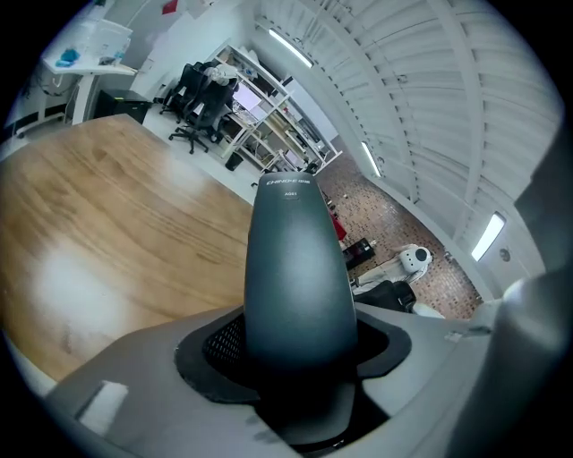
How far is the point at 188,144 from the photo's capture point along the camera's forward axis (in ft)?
4.56

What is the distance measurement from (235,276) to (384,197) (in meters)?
4.02

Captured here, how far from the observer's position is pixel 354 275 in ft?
9.27

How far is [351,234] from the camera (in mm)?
3346

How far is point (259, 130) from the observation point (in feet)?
8.22

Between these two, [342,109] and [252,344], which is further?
[342,109]

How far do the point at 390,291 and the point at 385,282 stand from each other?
9.7cm

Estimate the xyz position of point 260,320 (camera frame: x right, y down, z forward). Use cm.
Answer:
(-1.6, 5.1, 6.6)

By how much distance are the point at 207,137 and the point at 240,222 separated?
2.60 metres

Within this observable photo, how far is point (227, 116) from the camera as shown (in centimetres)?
139.8

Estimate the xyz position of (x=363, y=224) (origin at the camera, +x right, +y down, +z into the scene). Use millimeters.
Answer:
(1930, -157, 3231)

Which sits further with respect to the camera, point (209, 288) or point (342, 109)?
point (342, 109)

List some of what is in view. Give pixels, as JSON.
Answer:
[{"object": "table", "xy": [98, 233]}, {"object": "handset", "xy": [295, 267]}]

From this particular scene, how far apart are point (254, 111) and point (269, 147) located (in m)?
0.82

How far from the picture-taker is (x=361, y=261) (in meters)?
2.78

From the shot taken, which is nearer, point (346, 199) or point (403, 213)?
point (403, 213)

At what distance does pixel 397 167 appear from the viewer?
2464mm

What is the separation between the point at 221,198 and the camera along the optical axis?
0.37 m
